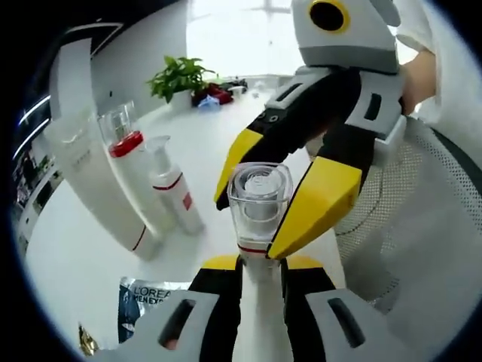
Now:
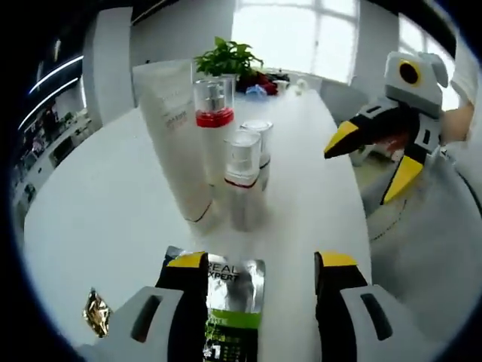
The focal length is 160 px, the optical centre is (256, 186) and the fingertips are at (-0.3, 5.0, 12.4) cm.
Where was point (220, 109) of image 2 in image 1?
[128, 134]
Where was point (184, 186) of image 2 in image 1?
[111, 218]
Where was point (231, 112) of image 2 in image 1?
[136, 136]
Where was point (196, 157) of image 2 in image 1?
[112, 188]
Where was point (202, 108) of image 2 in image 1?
[112, 139]
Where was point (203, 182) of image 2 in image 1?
[129, 209]
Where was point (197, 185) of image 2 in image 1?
[125, 214]
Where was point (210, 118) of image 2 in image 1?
[120, 147]
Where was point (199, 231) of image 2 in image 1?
[143, 257]
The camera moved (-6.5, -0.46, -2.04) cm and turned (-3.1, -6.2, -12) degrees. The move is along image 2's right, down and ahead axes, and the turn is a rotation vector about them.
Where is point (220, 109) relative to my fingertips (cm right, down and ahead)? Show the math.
Match in image 1: (128, 134)
Lens distortion: too large to triangulate
Depth by eye ~ 14.3 cm
Right of the camera ~ -3.6 cm
Down from the camera ~ -7.6 cm
Offset = (right, down, depth) - fingertips = (-3.6, -7.6, 14.3) - (-0.3, 5.0, 12.4) = (-3.3, -12.6, 1.9) cm
Between the fingers? no
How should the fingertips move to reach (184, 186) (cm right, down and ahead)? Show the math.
Match in image 1: (111, 218)
Lens distortion: too large to triangulate
Depth by eye ~ 13.4 cm
Right of the camera ~ -6.6 cm
Down from the camera ~ 0.1 cm
Offset = (right, down, depth) - fingertips = (-6.6, 0.1, 13.4) - (-0.3, 5.0, 12.4) = (-6.3, -4.9, 1.0) cm
Between the fingers? no
